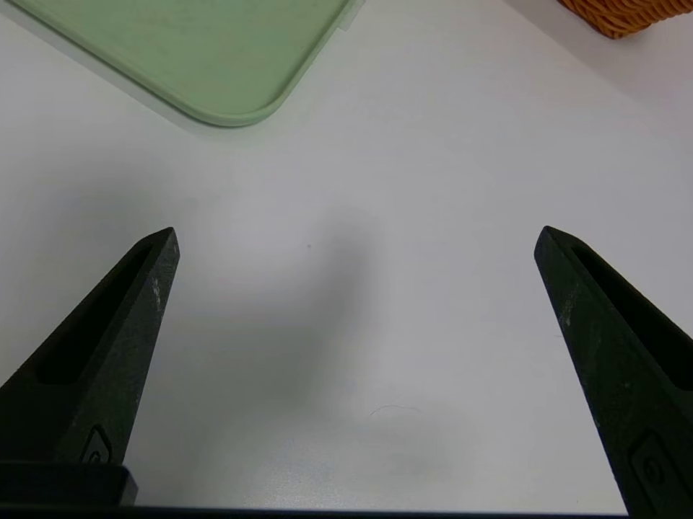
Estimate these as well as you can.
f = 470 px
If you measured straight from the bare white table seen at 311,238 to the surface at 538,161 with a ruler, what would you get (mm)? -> About 162 mm.
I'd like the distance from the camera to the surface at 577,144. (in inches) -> About 12.4 in.
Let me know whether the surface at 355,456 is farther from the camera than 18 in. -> Nope.
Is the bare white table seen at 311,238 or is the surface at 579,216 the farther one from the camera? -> The surface at 579,216.
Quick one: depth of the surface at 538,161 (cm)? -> About 29.6 cm.
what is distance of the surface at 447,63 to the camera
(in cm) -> About 29.0 cm.
